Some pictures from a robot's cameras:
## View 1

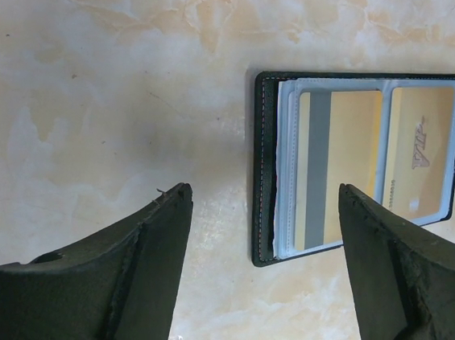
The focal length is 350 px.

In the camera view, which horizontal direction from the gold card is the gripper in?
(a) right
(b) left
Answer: b
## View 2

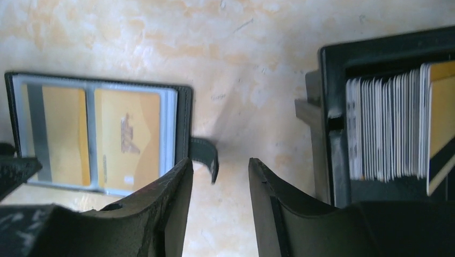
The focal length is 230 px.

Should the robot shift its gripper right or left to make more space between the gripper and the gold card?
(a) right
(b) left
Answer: a
